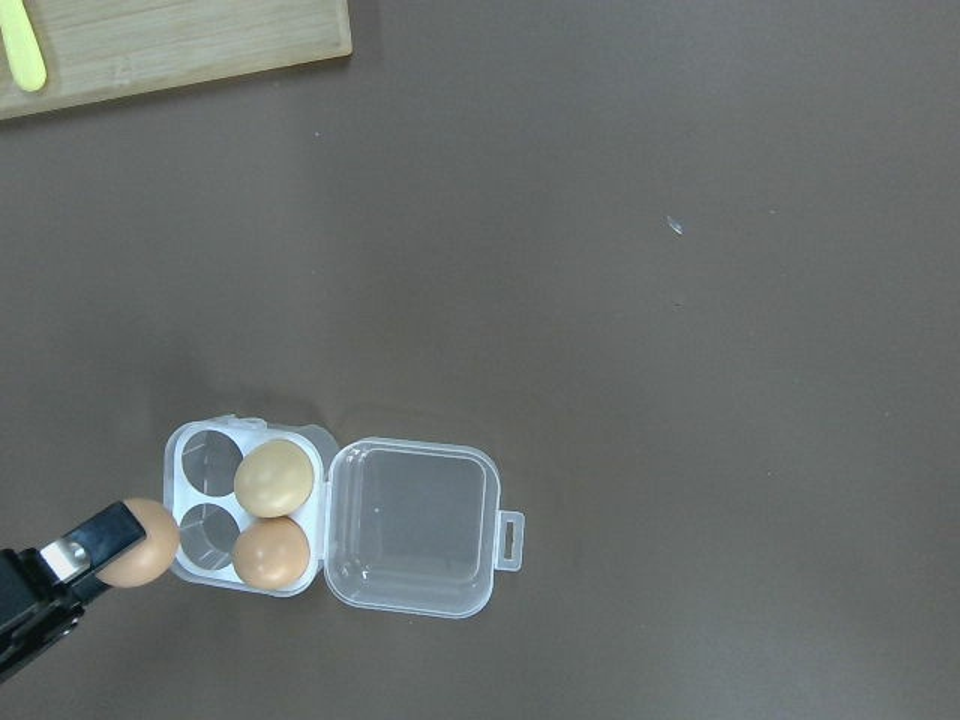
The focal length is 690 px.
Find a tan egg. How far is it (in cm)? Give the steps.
Location: (147, 558)
Endpoints: (128, 587), (158, 503)
Span in the image = sqrt((158 - 128)**2 + (587 - 503)**2) = 89 px
Real span ~ 4.2 cm
Depth = focal length * real span / span in the image = 690 * 4.2 / 89 = 32.6 cm
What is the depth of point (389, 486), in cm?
43.4
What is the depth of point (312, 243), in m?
0.43
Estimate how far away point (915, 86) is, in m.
0.36
